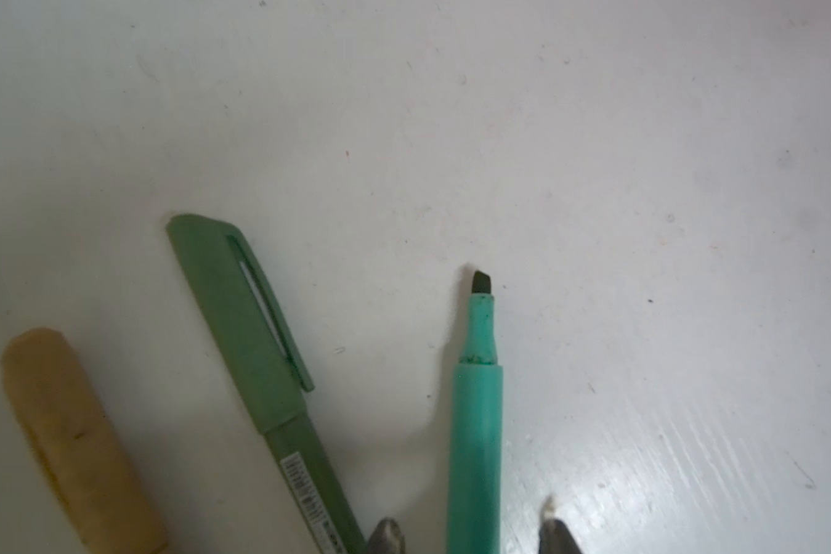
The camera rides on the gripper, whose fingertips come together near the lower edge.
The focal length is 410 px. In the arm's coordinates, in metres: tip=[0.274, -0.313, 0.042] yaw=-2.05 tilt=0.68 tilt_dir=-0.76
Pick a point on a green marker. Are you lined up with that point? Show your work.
Green marker: at (473, 453)
Going straight down, the gripper lands at: (460, 521)
Gap right in the image ≈ 0.003 m
Gap up in the image ≈ 0.016 m
Image right, in the arm's axes = (cos(yaw), sin(yaw)) = (cos(-2.05), sin(-2.05)) = (-0.461, -0.887)
Image up, in the arm's axes = (-sin(yaw), cos(yaw)) = (0.887, -0.461)
Move = gap right · image right + gap up · image up = 0.003 · (-0.461, -0.887) + 0.016 · (0.887, -0.461) = (0.013, -0.010) m
New position = tip + move = (0.274, -0.313) + (0.013, -0.010) = (0.287, -0.323) m
Length of the move = √(0.013² + (-0.010)²) = 0.016 m
Lined up (within 0.02 m)? 0.016 < 0.02, so yes
